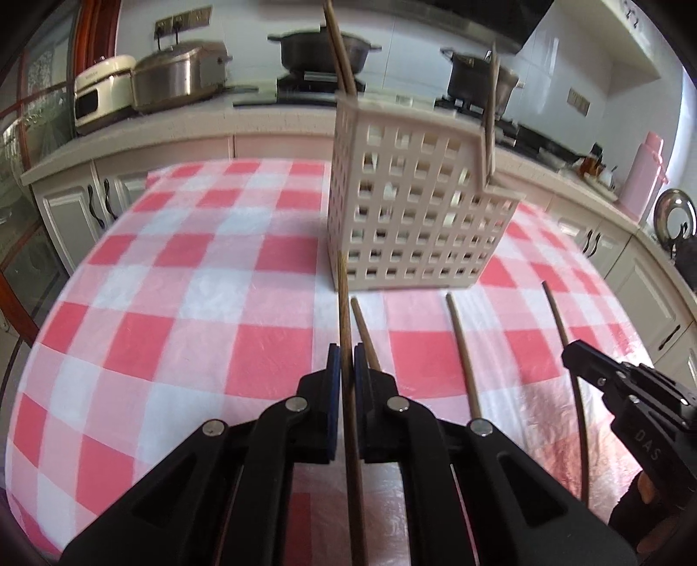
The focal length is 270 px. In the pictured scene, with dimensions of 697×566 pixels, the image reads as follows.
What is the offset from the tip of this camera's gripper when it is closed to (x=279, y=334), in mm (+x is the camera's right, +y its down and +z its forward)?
(-49, 0, 58)

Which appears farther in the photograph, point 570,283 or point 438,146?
point 570,283

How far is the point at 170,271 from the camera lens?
8.50 inches

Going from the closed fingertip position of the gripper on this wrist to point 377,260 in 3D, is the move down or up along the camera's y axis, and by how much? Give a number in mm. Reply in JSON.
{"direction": "up", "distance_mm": 55}

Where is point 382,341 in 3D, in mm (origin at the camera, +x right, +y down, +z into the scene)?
(26, 41, 195)

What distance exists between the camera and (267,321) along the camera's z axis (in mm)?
195

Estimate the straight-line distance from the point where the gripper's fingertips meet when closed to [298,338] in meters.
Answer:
0.067

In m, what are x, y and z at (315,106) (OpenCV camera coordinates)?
(-0.061, -0.347, 0.431)

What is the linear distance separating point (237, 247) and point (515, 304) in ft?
0.965

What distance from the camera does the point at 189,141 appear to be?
38.3 cm

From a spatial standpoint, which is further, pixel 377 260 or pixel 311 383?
pixel 377 260

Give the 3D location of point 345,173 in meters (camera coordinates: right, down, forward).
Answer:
(-0.001, -0.071, 0.158)

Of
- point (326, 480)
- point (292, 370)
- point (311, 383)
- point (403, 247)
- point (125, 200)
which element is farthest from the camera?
point (125, 200)

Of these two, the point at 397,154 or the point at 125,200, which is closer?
the point at 397,154

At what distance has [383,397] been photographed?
81mm

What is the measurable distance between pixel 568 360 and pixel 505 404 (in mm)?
59

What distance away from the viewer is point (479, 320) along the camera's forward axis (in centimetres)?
22.2

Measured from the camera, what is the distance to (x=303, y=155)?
438 millimetres

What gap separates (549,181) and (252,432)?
0.688 meters

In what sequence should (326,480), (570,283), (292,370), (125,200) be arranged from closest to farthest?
(326,480) → (292,370) → (570,283) → (125,200)

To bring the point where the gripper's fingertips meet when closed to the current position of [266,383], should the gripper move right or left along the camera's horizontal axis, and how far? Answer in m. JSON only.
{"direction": "left", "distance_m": 0.052}

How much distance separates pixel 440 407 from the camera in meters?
0.160

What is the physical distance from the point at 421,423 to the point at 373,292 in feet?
0.546

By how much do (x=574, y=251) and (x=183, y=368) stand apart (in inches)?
23.84

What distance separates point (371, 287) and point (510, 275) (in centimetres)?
18.4

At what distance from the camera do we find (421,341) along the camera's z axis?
19.9 cm

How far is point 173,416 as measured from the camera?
0.130 metres
